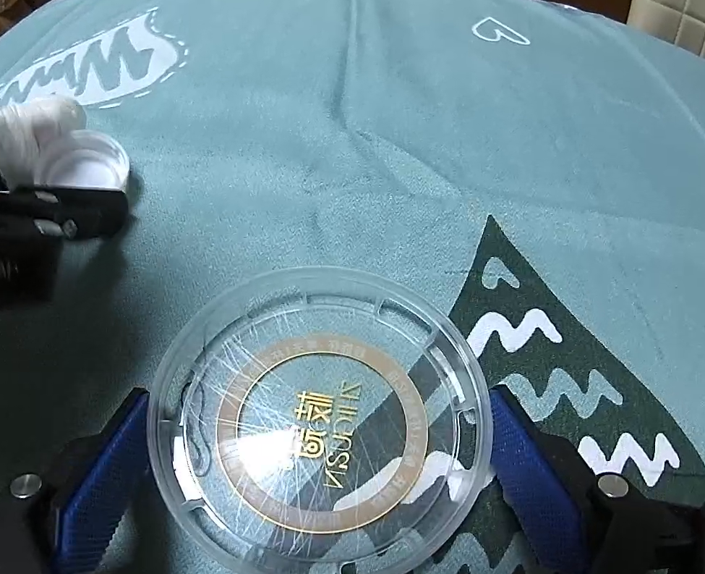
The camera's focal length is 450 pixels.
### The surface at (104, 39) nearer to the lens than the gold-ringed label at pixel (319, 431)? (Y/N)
N

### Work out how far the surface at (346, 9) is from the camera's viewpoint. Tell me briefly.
The surface at (346, 9) sits 274 mm from the camera.

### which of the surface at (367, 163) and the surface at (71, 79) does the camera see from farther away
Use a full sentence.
Ranking the surface at (367, 163) and the surface at (71, 79) by depth, the farther comes out as the surface at (71, 79).

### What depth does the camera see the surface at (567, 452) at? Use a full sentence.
Looking through the camera, the surface at (567, 452) is about 86 mm away.

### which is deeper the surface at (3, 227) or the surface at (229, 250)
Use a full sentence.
Of the pair the surface at (3, 227) and the surface at (229, 250), the one farther out is the surface at (229, 250).

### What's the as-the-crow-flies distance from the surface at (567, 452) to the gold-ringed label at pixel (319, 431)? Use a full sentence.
The distance from the surface at (567, 452) to the gold-ringed label at pixel (319, 431) is 64 mm.

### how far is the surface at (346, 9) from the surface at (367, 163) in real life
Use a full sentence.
The straight-line distance between the surface at (367, 163) and the surface at (346, 9) is 177 mm.

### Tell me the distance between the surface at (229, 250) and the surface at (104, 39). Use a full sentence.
The segment joining the surface at (229, 250) and the surface at (104, 39) has a length of 249 mm.

